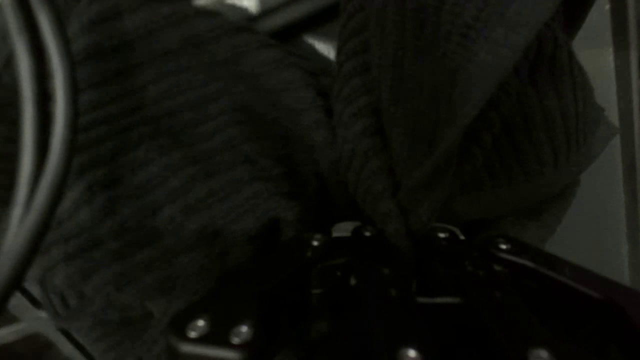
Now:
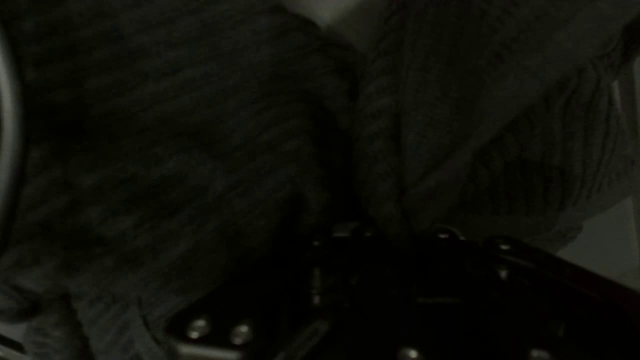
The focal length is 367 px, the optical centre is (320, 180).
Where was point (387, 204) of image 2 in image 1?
moved
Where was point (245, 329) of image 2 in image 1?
on the gripper
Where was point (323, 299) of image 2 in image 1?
on the gripper
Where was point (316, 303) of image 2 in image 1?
on the gripper
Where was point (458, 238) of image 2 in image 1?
on the gripper
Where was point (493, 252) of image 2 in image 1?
on the gripper
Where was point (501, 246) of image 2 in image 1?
on the gripper
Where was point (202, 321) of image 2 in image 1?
on the gripper
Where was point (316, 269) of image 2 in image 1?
on the gripper
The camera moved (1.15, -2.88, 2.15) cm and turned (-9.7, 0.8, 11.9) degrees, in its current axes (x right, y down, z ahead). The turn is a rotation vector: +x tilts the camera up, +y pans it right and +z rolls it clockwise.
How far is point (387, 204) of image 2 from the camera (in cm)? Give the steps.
Same point in image 1: it moved, so can't triangulate
Depth ≈ 12.8 cm
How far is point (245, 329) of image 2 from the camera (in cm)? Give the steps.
Same point in image 1: it moves with the camera, so can't triangulate
Depth ≈ 8.6 cm
